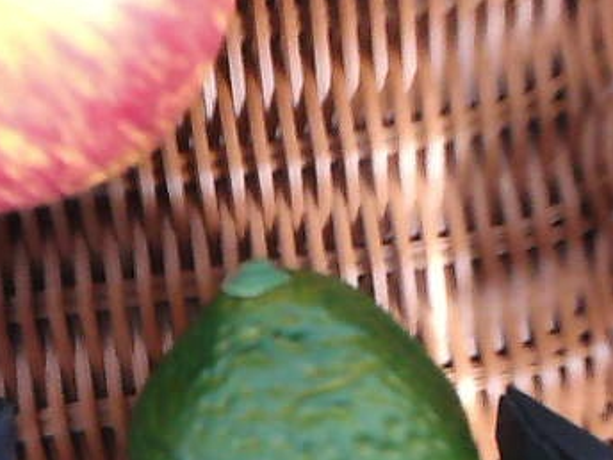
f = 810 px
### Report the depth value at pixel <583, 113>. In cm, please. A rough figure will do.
15

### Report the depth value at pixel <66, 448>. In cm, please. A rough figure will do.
15

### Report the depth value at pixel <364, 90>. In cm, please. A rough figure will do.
15

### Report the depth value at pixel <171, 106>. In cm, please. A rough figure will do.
10

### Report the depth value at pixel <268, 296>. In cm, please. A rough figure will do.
11

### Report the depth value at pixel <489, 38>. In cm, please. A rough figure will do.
15

